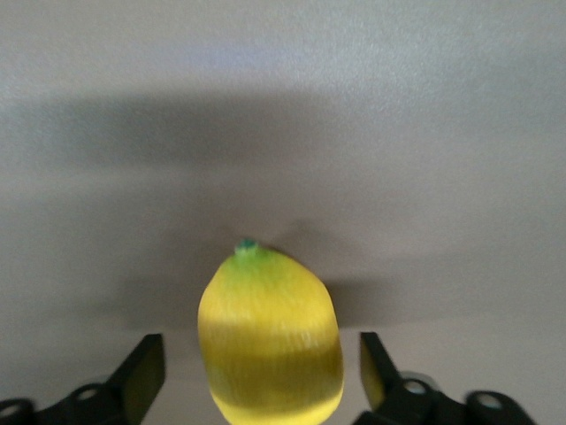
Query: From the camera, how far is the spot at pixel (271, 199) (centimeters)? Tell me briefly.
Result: From where the picture was taken, the spot at pixel (271, 199) is about 15.5 centimeters away.
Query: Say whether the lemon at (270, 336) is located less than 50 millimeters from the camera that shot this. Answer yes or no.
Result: no
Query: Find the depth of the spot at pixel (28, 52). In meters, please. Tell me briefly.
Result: Measured from the camera, the spot at pixel (28, 52) is 0.136 meters away.
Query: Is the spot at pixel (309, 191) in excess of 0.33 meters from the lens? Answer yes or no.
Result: no
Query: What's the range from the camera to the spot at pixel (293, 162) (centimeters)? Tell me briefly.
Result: The camera sees the spot at pixel (293, 162) at a depth of 15.0 centimeters.
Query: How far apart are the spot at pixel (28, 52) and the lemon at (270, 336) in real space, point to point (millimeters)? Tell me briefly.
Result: distance from the spot at pixel (28, 52) to the lemon at (270, 336) is roughly 147 millimeters
